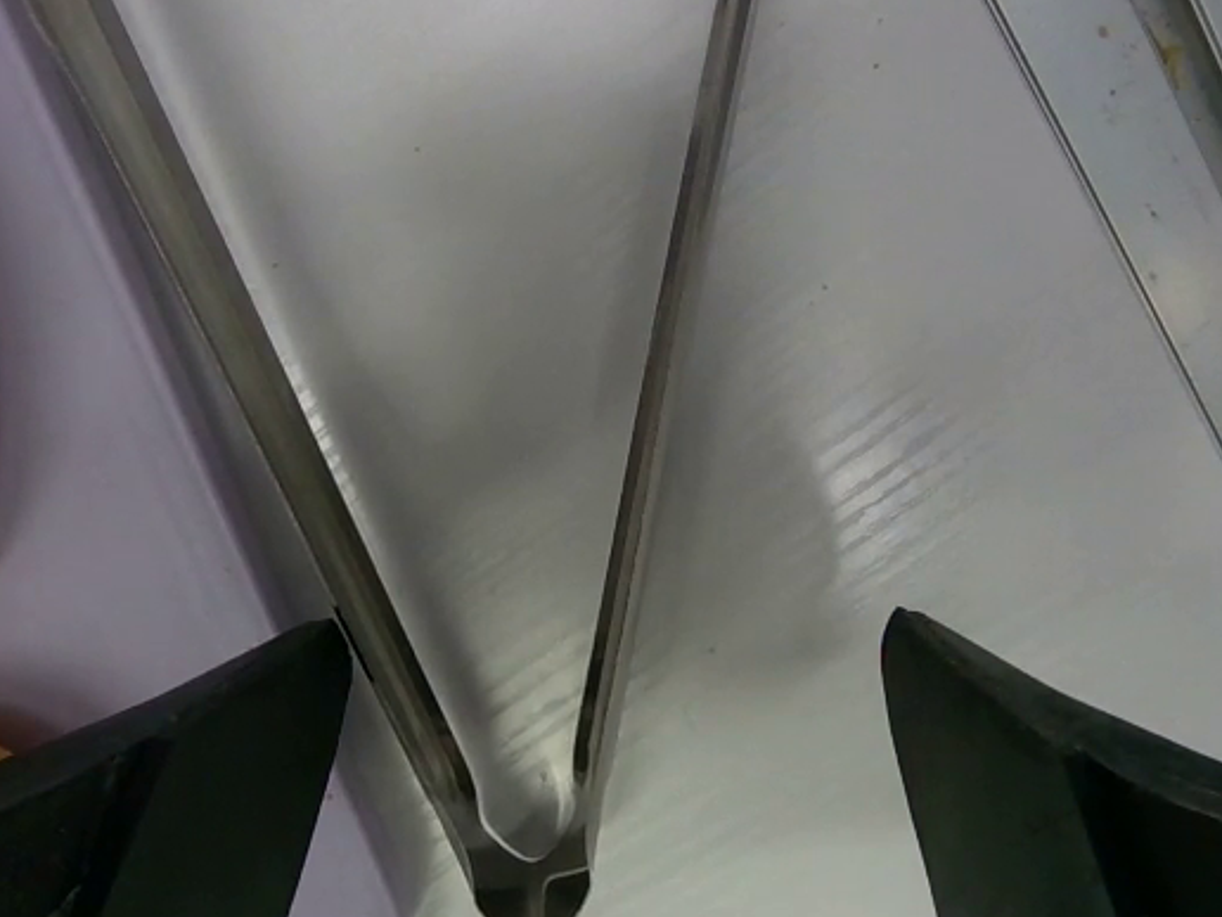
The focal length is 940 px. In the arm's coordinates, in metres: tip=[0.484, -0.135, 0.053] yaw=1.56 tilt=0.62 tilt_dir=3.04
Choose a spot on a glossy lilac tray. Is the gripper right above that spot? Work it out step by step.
Glossy lilac tray: at (98, 576)
Going straight down, the gripper lands at: (610, 584)
Gap right in the image ≈ -0.090 m
Gap up in the image ≈ 0.006 m
Image right, in the arm's axes = (cos(yaw), sin(yaw)) = (cos(1.56), sin(1.56)) = (0.011, 1.000)
Image up, in the arm's axes = (-sin(yaw), cos(yaw)) = (-1.000, 0.011)
Move = gap right * image right + gap up * image up = -0.090 * (0.011, 1.000) + 0.006 * (-1.000, 0.011) = (-0.007, -0.090) m
Target = tip + move = (0.484, -0.135) + (-0.007, -0.090) = (0.477, -0.225) m
Length of the move = sqrt((-0.007)^2 + (-0.090)^2) = 0.090 m
Lined up (within 0.02 m)? 0.090 >= 0.02, so no
